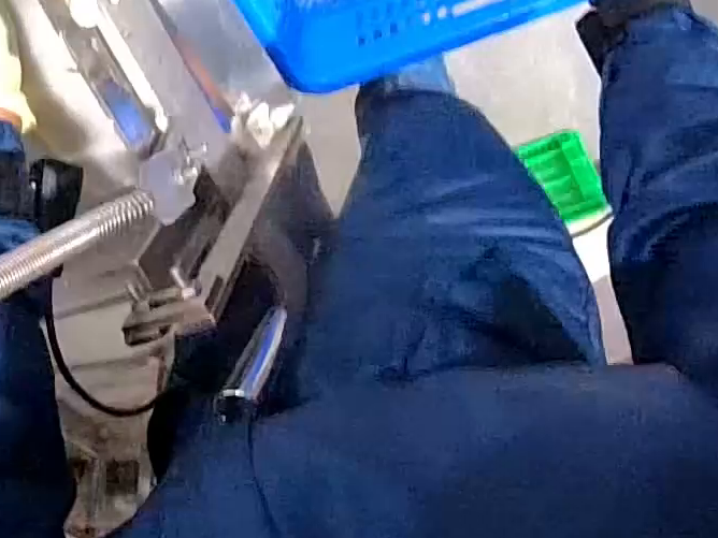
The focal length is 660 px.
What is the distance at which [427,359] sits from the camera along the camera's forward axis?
1.197 ft

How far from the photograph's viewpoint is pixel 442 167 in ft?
1.905

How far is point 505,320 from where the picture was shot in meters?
0.397

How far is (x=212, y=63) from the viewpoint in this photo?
42.4 cm

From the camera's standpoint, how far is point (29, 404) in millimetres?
275

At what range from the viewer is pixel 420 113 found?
63.3cm

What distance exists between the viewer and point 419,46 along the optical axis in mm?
538

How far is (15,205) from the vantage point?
31.5cm

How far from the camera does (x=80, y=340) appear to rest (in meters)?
1.573
